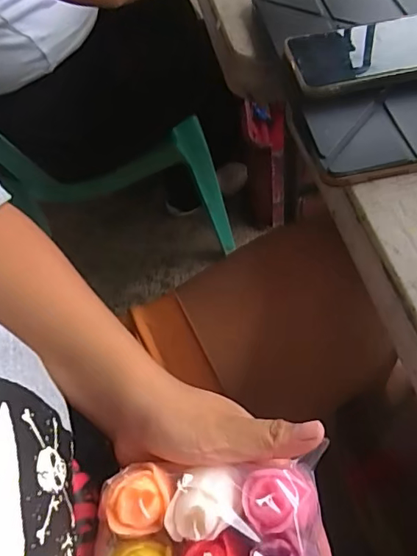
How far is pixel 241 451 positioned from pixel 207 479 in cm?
2.2

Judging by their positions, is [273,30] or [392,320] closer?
[392,320]

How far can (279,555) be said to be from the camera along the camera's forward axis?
0.779 ft

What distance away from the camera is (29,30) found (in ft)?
2.05

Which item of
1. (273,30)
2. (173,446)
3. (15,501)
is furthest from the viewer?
(273,30)

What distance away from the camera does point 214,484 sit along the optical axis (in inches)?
10.02

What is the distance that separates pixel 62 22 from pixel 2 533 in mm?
650

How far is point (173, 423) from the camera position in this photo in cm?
26.9

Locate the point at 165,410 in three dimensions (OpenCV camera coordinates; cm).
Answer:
(-2.2, 7.3, 27.5)

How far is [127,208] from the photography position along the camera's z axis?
1.29 metres

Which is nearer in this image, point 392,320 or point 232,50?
point 392,320

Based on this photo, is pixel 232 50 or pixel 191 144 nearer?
pixel 232 50

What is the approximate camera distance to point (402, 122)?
345 millimetres

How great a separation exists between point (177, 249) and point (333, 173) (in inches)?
34.54

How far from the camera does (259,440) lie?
260mm

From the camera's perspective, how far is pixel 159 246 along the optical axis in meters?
1.21

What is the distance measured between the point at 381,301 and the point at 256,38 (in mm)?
287

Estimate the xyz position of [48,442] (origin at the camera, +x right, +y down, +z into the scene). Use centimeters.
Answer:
(-7.7, 8.0, 25.1)

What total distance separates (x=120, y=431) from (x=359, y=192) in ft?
0.72

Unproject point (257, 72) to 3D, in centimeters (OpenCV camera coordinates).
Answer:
(4.7, -19.5, 43.5)

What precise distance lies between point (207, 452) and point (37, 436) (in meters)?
0.08

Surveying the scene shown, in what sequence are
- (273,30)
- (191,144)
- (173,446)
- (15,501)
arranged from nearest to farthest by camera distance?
(15,501), (173,446), (273,30), (191,144)

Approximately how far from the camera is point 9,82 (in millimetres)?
642
